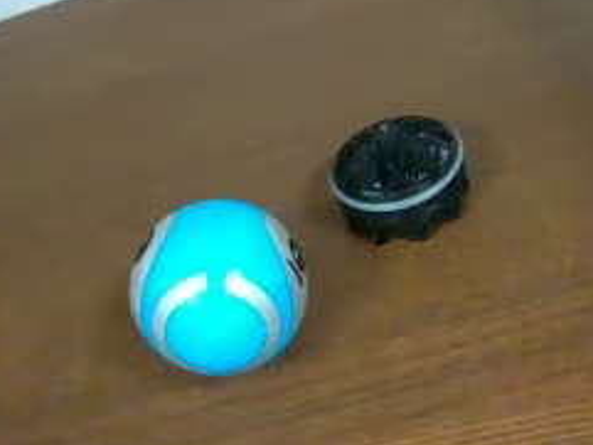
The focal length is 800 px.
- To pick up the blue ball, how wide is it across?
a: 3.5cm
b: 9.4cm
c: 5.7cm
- c
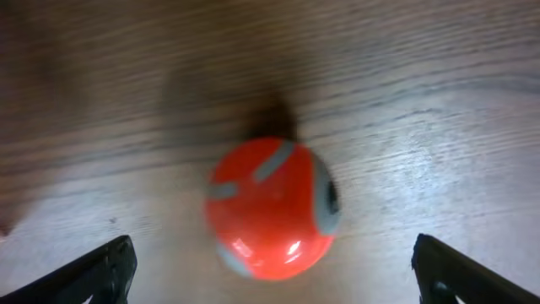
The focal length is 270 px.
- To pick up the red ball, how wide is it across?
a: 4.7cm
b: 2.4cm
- a
